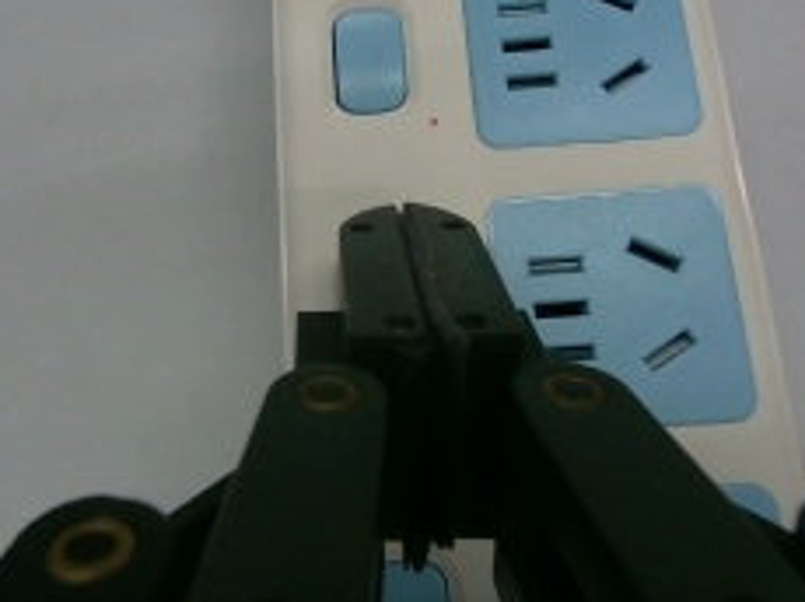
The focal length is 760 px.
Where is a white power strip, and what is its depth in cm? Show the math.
Position in the image: (502, 85)
Endpoints: (282, 169), (737, 154)
Size in pixels = √((737 − 282)² + (169 − 154)²) = 455 px
Physical size ≈ 6.8 cm
Depth = focal length × physical size ÷ size in pixels = 760 × 6.8 ÷ 455 = 11.4 cm
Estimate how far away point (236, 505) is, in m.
0.057
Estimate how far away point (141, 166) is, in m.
0.151
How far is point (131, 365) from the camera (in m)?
0.141
